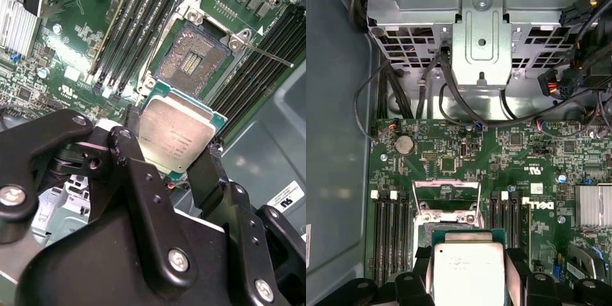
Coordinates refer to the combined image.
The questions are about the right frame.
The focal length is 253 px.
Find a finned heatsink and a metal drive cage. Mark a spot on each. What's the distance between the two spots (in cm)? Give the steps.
Finned heatsink: at (598, 205), depth ≈ 25.7 cm
Metal drive cage: at (482, 48), depth ≈ 20.3 cm
Difference in the image plane ≈ 18.8 cm
Depth difference = 25.7 - 20.3 = 5.4 cm
Total distance = √(difference in the image plane² + depth difference²) = √(18.8² + 5.4²) = 19.6 cm
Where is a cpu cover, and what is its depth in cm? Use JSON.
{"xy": [445, 192], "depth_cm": 27.6}
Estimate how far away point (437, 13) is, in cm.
20.9
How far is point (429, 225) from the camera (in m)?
0.268
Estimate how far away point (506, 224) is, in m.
0.265
